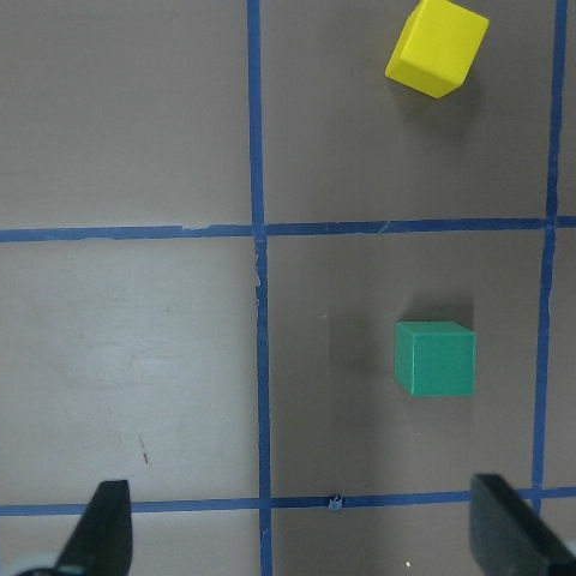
The left/right displacement of the yellow block relative to the tool tip is 121 mm to the right.
From the wrist cam's viewpoint, getting the tool on the yellow block means going up.
Depth-wise, along the approach, the yellow block lies in front of the fingers by 251 mm.
